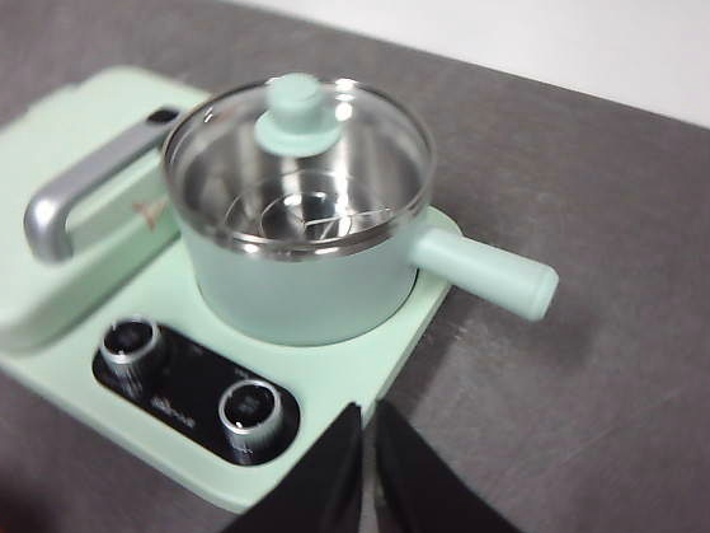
<question>How far ahead, along the approach direction, is the steamer at (306, 279) from the gripper fingers?
[A] 18.0 centimeters
[B] 7.9 centimeters
[C] 27.2 centimeters
[D] 11.9 centimeters</question>
<answer>[A]</answer>
